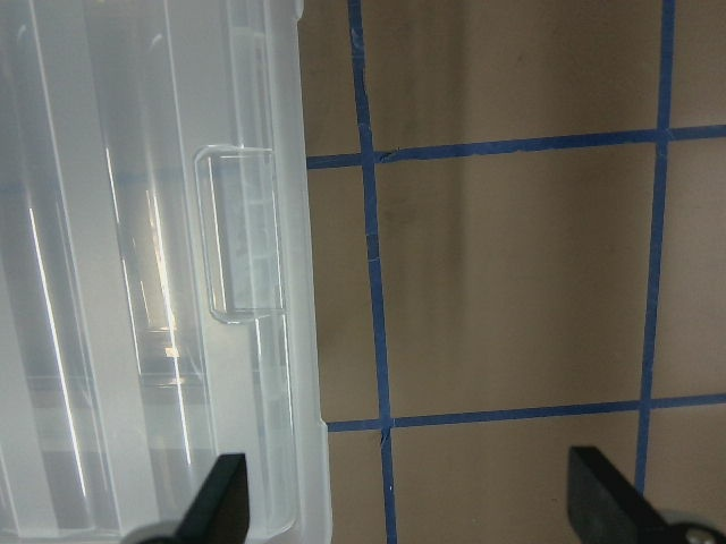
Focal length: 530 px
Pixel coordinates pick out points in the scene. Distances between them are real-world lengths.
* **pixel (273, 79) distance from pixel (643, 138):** 30.7 centimetres
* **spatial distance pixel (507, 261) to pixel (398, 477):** 22.8 centimetres
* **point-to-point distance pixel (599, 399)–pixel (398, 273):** 22.0 centimetres
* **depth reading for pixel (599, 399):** 48.0 centimetres
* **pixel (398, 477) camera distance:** 49.9 centimetres
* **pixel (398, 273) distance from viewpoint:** 44.9 centimetres
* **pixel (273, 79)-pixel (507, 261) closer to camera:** pixel (273, 79)
